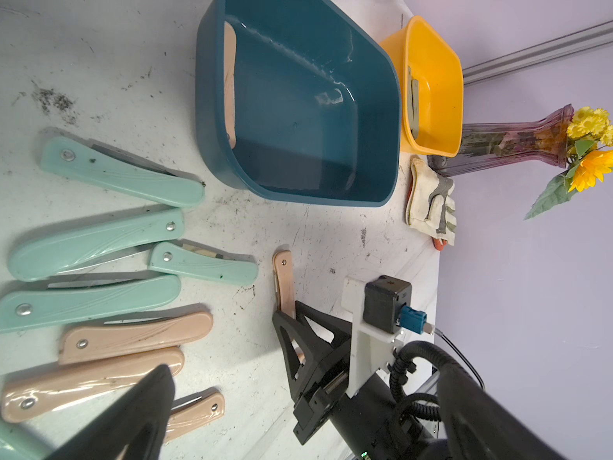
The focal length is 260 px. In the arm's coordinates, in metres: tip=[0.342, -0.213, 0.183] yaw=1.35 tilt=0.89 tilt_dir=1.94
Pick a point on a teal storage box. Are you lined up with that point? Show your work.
Teal storage box: pixel (316, 80)
Going straight down, the gripper lands at: (166, 297)
Offset right in the image ~ 0.166 m
Offset up in the image ~ 0.212 m
Image right, in the arm's axes = (cos(yaw), sin(yaw)) = (cos(1.35), sin(1.35)) = (0.219, 0.976)
Image up, in the arm's axes = (-sin(yaw), cos(yaw)) = (-0.976, 0.219)
Move = offset right * image right + offset up * image up = 0.166 * (0.219, 0.976) + 0.212 * (-0.976, 0.219) = (-0.171, 0.208) m
Goal = tip + move = (0.342, -0.213) + (-0.171, 0.208) = (0.171, -0.005) m
Length of the move = sqrt((-0.171)**2 + 0.208**2) = 0.269 m
Lined up (within 0.02 m)? 0.269 >= 0.02, so no
